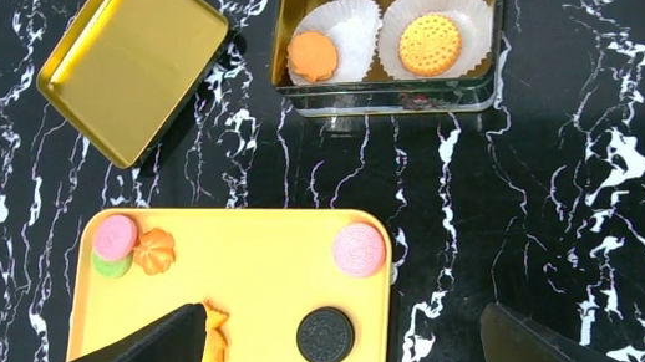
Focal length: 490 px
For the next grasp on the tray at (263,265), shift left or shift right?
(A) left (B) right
A
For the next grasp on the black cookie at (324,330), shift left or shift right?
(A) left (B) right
A
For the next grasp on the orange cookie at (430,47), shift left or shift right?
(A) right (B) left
A
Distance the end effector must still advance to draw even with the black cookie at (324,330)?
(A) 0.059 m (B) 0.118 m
B
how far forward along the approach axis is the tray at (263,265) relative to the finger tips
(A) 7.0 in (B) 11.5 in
A
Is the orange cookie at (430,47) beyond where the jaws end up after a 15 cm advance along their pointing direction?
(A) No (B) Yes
B
